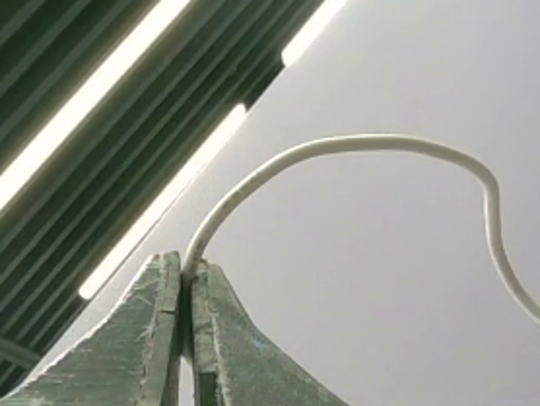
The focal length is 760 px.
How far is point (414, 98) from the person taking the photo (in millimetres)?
860

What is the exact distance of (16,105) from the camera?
223.0 centimetres

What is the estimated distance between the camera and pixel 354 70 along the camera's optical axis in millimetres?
879

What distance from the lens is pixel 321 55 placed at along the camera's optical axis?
0.89m

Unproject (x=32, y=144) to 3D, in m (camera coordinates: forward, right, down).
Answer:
(2.385, -0.765, -0.187)

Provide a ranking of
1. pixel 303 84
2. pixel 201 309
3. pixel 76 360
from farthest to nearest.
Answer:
pixel 303 84
pixel 201 309
pixel 76 360

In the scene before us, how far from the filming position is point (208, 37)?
9.543ft

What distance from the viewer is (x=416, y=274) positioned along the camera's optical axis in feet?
2.62

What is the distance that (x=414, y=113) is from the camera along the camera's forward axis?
0.85 meters

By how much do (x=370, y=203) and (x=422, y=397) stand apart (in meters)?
0.20

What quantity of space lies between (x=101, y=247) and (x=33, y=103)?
3.028 feet

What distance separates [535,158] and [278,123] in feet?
0.90

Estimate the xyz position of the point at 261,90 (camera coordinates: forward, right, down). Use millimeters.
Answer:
(3500, -45, -517)

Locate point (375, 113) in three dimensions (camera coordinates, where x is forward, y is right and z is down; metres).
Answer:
(0.858, 0.115, -0.099)

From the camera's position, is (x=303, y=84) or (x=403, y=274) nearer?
(x=403, y=274)

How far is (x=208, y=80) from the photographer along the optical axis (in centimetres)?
308.1

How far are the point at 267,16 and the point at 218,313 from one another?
3186 millimetres

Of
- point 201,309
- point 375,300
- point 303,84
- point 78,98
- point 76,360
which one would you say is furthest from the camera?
point 78,98

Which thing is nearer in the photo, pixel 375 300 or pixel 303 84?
pixel 375 300

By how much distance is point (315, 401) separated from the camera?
8.1cm

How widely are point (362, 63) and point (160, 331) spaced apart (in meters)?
0.81

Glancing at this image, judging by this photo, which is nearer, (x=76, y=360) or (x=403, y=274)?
(x=76, y=360)

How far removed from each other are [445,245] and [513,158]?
12.0cm
